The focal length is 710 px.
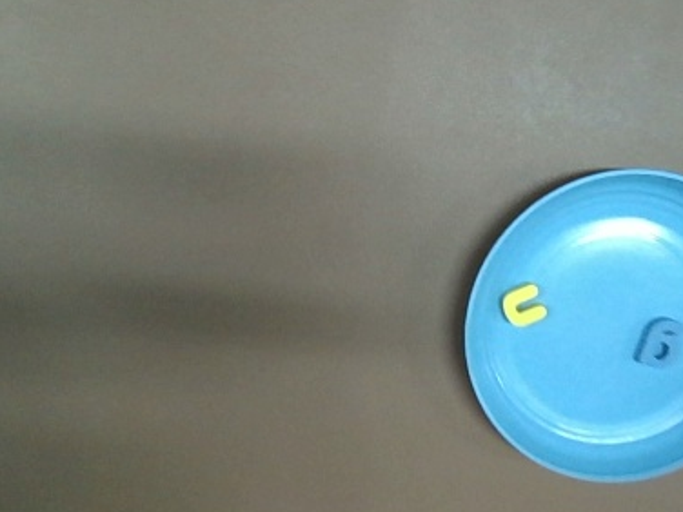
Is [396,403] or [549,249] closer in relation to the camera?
[549,249]

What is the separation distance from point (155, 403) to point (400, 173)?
0.21 metres

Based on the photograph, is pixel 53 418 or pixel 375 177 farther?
pixel 53 418

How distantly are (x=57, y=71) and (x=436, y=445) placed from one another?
0.32 metres

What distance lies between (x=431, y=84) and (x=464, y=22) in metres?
0.04

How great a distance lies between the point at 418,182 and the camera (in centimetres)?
42.0

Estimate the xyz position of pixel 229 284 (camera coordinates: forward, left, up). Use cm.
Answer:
(43.8, 6.6, -1.8)

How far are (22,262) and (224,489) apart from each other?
18.6cm

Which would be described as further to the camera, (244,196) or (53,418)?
(53,418)

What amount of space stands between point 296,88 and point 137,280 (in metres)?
0.15

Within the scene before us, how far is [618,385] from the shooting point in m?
0.43

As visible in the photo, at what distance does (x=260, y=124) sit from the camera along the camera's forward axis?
0.42 meters

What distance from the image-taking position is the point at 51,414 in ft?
1.51

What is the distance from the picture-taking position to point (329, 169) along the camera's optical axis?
0.42 metres

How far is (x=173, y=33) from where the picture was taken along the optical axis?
41.5 centimetres

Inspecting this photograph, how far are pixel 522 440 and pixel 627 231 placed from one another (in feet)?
0.47

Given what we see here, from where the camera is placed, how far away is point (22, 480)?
471 mm

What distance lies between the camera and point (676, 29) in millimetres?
394

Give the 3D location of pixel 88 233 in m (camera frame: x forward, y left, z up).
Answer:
(0.438, 0.148, 0.013)

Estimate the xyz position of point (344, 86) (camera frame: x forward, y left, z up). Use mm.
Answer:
(413, -3, 97)

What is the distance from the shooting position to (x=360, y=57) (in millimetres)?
410
